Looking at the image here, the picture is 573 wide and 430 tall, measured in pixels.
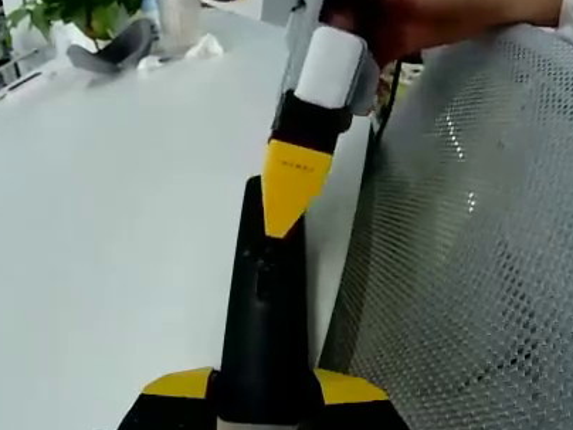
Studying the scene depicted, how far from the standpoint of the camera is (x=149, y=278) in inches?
6.06

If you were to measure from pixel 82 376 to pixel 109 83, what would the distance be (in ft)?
1.530

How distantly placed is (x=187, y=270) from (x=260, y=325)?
2.43 inches

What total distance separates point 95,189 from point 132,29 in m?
0.444

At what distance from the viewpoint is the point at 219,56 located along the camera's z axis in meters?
0.460

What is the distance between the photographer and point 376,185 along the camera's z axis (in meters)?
0.221

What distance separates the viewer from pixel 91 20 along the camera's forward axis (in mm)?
385

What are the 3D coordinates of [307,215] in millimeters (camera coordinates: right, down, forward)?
(13, 0, 191)

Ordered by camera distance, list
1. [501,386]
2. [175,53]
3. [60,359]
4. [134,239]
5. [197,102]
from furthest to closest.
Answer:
1. [175,53]
2. [197,102]
3. [134,239]
4. [60,359]
5. [501,386]

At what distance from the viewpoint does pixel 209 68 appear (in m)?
0.409

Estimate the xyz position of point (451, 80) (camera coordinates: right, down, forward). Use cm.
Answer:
(11.3, -9.1, 16.6)

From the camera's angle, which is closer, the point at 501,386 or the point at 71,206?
the point at 501,386

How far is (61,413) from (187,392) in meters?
0.089

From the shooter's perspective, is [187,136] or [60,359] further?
[187,136]

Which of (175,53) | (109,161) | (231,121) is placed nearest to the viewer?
(109,161)

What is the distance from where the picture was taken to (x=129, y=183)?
21.3 centimetres

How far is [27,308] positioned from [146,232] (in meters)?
0.100

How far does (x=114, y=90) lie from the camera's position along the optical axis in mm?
374

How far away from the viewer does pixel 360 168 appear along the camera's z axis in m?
0.228

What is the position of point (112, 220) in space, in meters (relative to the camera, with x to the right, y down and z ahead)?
(-0.121, 0.004, 0.185)

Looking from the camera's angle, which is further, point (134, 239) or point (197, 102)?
point (197, 102)

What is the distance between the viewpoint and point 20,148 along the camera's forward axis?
27.4 centimetres

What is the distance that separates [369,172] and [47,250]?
25.8 centimetres
